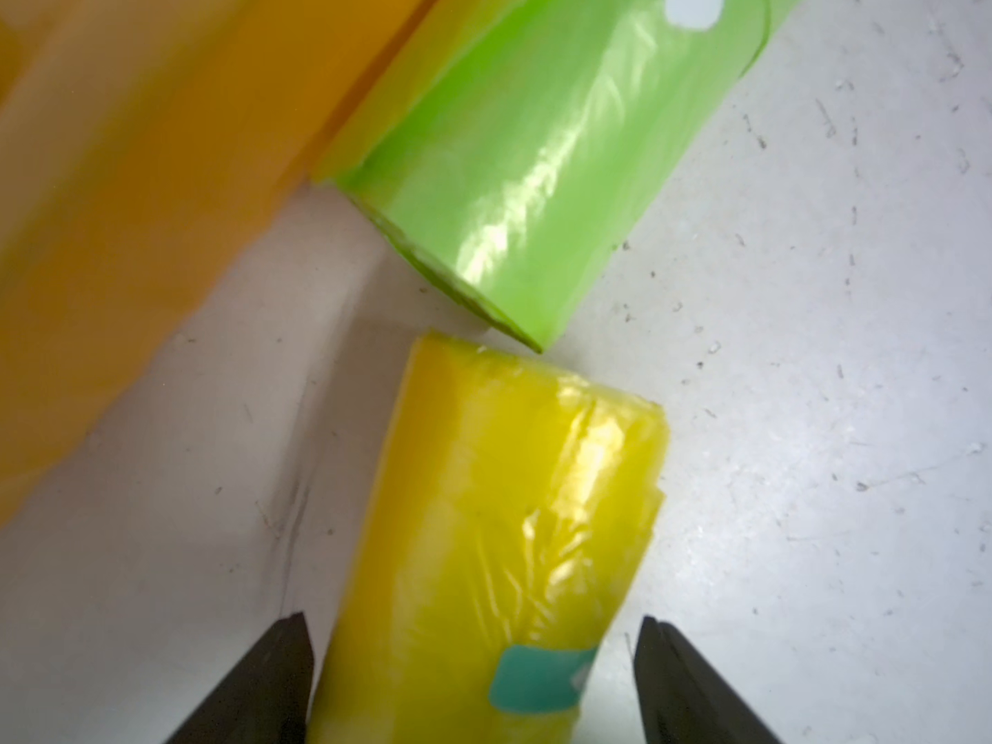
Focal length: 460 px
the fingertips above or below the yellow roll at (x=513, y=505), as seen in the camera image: below
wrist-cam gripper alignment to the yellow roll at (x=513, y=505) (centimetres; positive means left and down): [+0, -4]
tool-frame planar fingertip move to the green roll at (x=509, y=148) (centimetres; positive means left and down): [+0, -9]
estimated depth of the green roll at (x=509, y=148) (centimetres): 7
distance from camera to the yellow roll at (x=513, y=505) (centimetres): 7
